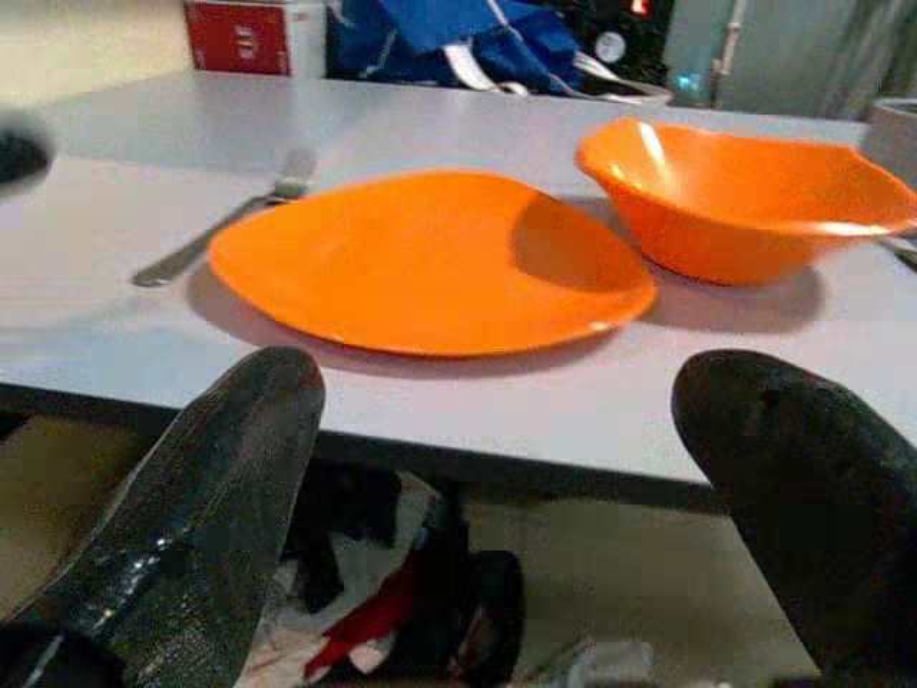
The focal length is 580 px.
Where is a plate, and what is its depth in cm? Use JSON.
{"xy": [505, 280], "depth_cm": 30.6}
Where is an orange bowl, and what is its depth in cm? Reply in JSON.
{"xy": [682, 185], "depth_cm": 39.4}
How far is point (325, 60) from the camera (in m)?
0.93
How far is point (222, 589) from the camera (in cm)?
6.4
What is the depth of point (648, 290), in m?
0.28
